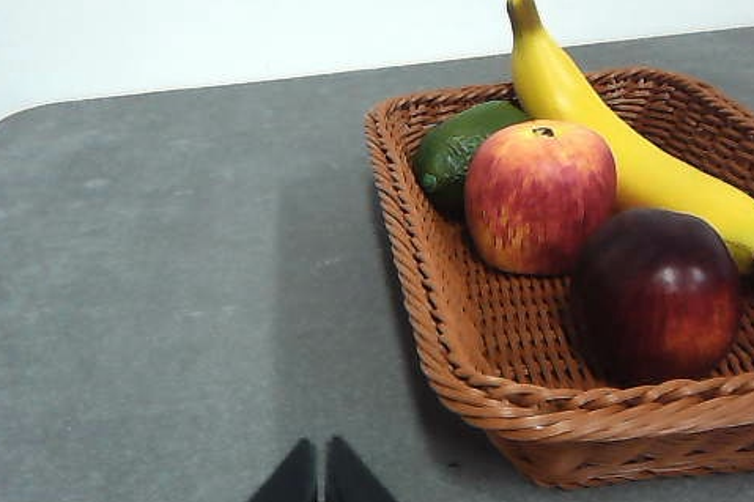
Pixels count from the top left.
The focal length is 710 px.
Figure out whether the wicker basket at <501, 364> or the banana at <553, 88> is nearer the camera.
the wicker basket
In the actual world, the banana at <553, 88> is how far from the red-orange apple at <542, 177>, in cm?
10.2 cm
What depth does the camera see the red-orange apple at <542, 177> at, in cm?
31.5 cm
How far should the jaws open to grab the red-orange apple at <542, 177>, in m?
0.066 m
